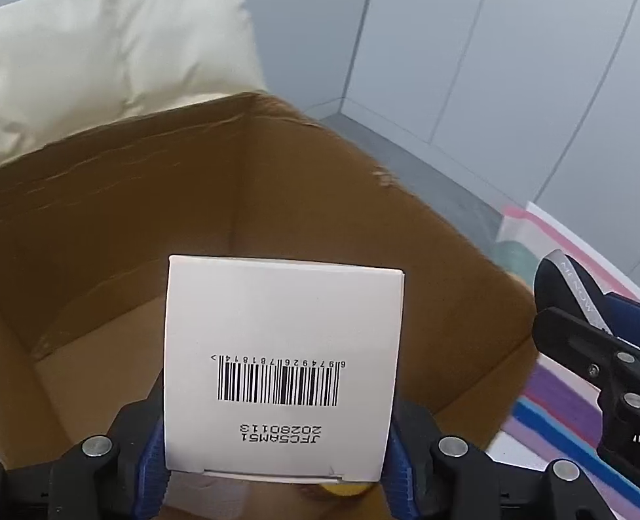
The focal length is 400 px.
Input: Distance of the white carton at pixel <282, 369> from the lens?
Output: around 83 millimeters
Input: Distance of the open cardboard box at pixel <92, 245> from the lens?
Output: around 309 millimeters
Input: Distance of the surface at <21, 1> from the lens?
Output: around 270 millimeters
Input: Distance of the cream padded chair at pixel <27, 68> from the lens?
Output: around 292 millimeters
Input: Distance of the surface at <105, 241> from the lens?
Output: around 317 millimeters
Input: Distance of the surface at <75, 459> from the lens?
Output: around 63 millimeters
